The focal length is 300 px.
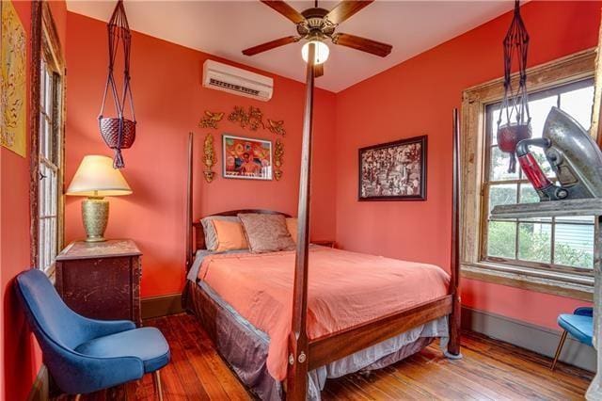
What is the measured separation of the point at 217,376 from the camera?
205 centimetres

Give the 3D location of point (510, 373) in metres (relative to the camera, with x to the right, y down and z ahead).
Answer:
(1.48, 1.22, 2.14)

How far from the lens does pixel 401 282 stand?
2080 millimetres

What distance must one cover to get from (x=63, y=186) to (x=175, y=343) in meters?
1.62

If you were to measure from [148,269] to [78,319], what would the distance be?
147 centimetres

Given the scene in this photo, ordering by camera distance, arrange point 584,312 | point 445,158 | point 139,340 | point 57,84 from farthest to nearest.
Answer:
point 445,158, point 57,84, point 584,312, point 139,340

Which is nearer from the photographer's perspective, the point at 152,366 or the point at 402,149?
the point at 152,366

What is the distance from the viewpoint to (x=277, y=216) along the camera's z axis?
3500 millimetres

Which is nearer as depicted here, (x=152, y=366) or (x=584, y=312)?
(x=152, y=366)

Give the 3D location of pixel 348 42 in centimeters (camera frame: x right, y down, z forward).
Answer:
(35, -118, 226)

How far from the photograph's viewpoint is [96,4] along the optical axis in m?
2.61

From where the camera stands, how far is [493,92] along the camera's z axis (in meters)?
2.74

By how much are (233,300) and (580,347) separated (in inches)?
99.3

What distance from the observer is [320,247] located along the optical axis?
11.6 ft

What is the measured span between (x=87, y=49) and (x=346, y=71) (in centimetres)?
277

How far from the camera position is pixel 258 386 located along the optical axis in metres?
1.79

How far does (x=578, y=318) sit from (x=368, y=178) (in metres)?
2.45

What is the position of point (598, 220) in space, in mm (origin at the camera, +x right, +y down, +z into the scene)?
(738, 50, 750)

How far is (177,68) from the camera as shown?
3.25 m

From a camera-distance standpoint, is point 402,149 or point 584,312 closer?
point 584,312

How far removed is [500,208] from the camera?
88 cm

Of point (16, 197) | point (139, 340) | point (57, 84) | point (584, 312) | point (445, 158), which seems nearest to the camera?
point (16, 197)

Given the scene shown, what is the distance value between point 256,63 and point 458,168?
8.58 ft
